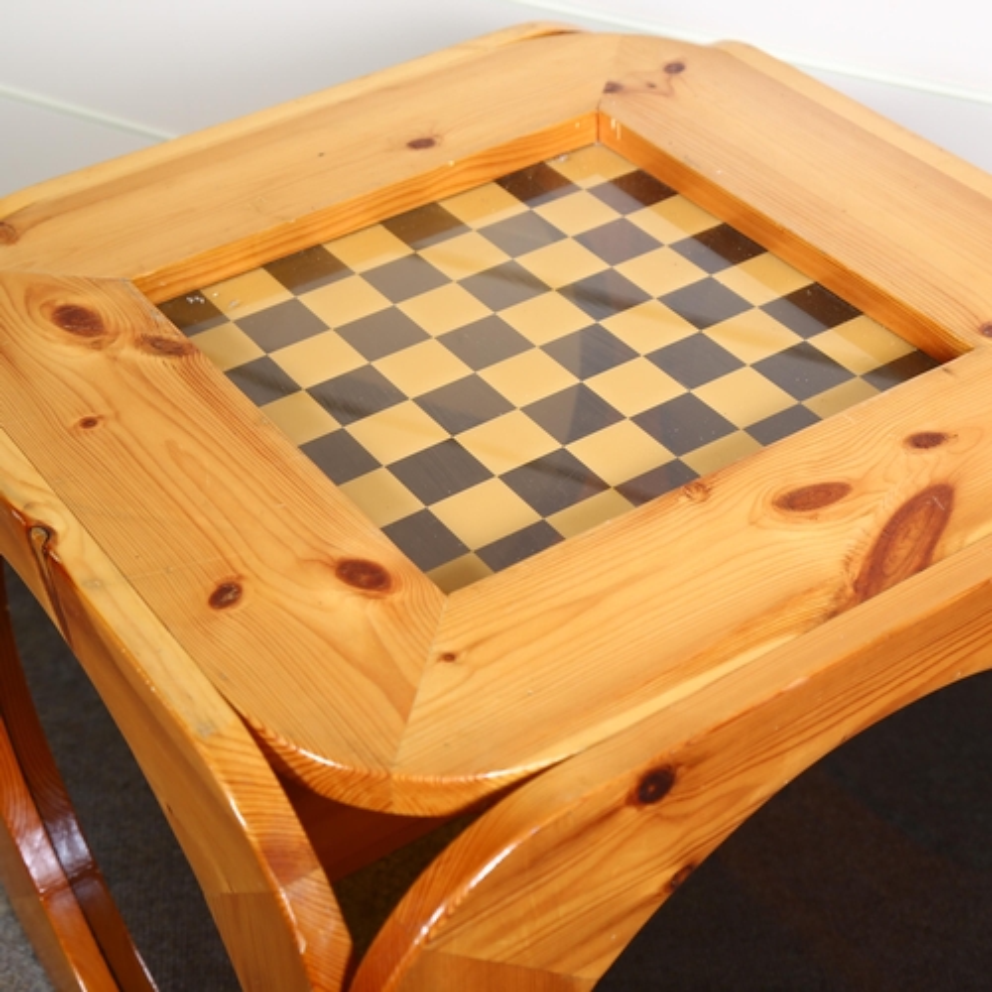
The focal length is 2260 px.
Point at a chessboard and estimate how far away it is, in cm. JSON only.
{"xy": [536, 360], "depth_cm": 150.3}
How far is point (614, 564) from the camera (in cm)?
131.5
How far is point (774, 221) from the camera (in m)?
1.580
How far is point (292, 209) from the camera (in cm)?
160.7
